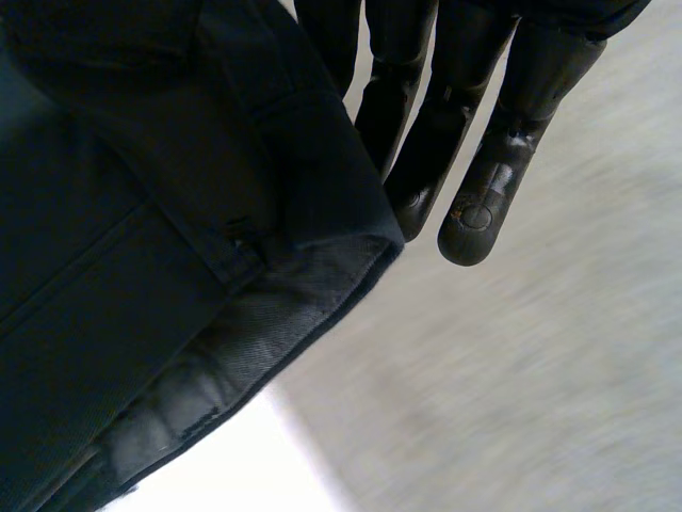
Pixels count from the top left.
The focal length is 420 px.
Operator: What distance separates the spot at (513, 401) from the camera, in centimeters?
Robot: About 53.6 centimeters.
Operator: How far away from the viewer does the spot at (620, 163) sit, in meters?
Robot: About 0.501 meters.
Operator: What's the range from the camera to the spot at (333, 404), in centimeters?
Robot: 59.3 centimeters.
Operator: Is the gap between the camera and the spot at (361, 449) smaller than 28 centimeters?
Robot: No
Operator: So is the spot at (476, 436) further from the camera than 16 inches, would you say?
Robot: Yes
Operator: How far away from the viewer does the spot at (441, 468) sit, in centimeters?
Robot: 55.9 centimeters from the camera.
